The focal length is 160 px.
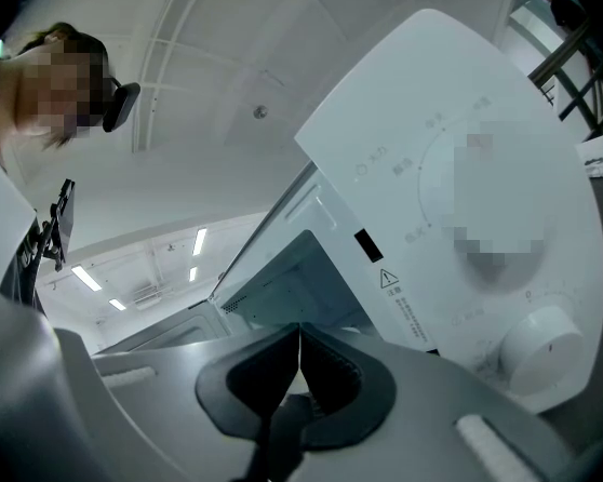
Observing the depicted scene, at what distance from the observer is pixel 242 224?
4477 mm

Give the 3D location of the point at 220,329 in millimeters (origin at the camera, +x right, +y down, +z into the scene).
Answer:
(-154, 168, 272)

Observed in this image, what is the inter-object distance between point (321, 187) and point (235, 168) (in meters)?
2.89

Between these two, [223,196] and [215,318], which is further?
[223,196]

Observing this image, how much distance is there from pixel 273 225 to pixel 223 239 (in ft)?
15.82

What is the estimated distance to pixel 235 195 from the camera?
7.629 feet

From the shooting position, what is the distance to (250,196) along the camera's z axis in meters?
2.50

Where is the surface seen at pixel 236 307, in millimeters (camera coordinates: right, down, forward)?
(-135, 136, 310)

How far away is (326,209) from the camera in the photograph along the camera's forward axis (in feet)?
0.35

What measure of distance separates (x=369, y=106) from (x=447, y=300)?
0.275 ft

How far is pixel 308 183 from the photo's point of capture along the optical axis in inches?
4.38

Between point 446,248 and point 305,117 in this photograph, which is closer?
point 446,248

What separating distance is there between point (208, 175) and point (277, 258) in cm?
257.6

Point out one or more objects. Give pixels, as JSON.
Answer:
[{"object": "control panel", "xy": [470, 186]}]

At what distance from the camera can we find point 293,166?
11.628 ft

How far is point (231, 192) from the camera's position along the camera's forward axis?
7.543 feet

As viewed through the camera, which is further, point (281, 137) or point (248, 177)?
point (281, 137)

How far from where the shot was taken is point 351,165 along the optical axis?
0.06m
